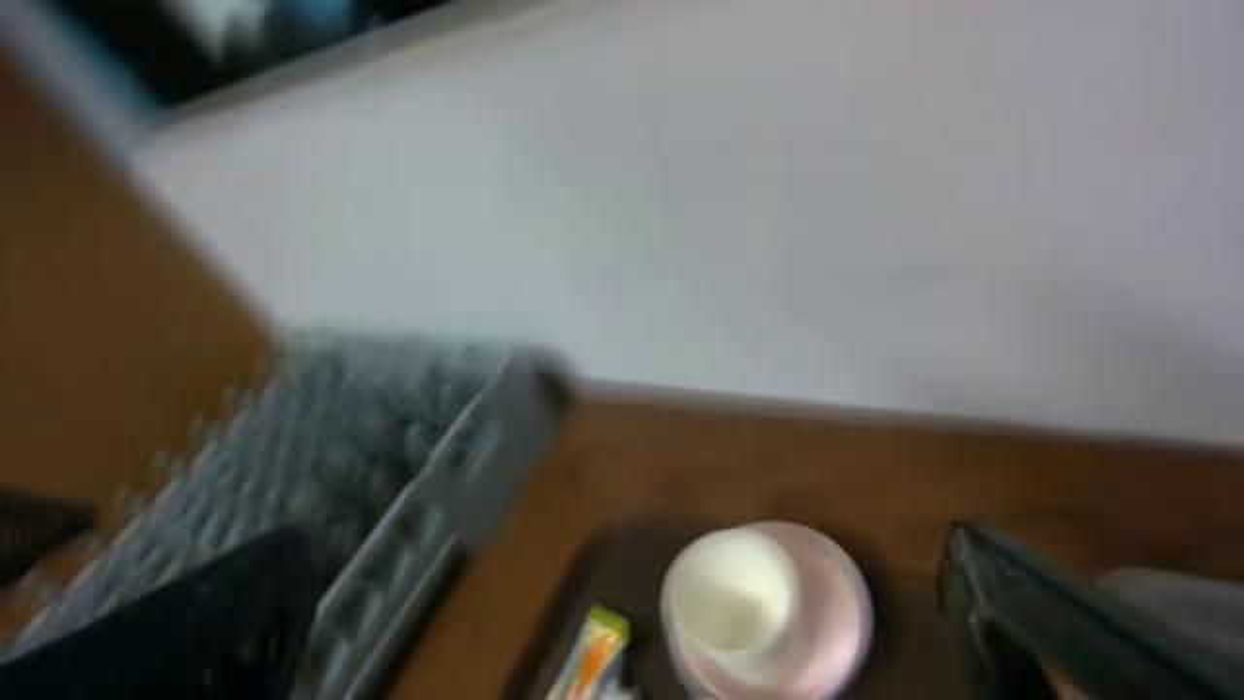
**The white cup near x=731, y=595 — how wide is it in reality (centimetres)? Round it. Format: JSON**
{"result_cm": 8}

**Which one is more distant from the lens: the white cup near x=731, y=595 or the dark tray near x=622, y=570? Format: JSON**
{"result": "dark tray"}

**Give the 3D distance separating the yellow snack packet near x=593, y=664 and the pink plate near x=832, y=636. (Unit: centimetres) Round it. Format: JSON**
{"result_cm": 17}

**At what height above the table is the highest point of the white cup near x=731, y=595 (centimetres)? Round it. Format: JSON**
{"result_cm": 9}

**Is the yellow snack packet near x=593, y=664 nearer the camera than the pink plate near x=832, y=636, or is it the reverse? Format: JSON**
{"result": "pink plate"}

